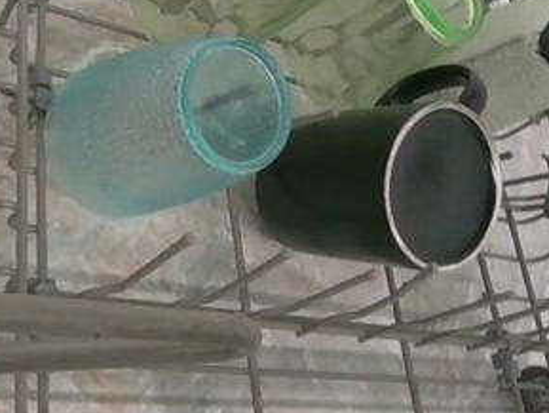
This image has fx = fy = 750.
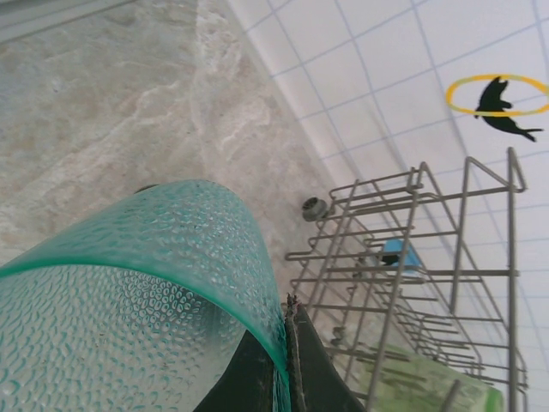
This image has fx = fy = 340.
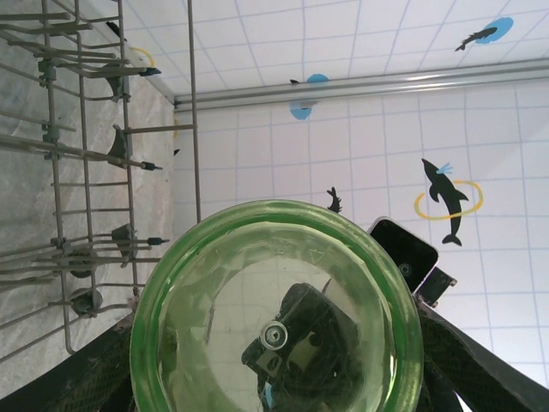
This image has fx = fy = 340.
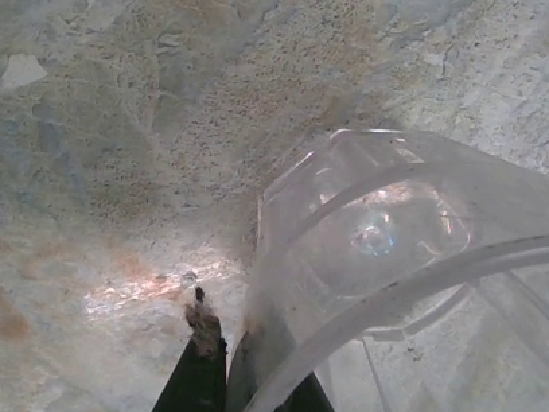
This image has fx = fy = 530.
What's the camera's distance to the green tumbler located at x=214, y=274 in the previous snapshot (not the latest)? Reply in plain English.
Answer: The z-distance from the camera to the green tumbler located at x=214, y=274 in the previous snapshot (not the latest) is 0.087 m.
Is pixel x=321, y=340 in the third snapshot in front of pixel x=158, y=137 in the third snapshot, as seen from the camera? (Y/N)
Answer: Y
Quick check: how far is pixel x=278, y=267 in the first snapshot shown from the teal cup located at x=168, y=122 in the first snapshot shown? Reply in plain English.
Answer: As the crow flies, pixel x=278, y=267 in the first snapshot shown to the teal cup located at x=168, y=122 in the first snapshot shown is 0.190 m.
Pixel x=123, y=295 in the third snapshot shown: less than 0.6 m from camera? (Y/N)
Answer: Y
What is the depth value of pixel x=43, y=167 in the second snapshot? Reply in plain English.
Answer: Pixel x=43, y=167 in the second snapshot lies at roughly 0.249 m from the camera.
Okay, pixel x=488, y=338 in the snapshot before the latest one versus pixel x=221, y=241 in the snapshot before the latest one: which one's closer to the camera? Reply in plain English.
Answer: Looking at pixel x=488, y=338 in the snapshot before the latest one and pixel x=221, y=241 in the snapshot before the latest one, what sits nearer the lens is pixel x=221, y=241 in the snapshot before the latest one.
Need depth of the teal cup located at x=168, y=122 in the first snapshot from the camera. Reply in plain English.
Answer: From the look of it, the teal cup located at x=168, y=122 in the first snapshot is 0.273 m from the camera.
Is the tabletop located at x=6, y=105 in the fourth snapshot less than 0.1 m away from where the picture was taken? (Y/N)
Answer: N
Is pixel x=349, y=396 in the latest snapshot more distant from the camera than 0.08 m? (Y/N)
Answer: Y
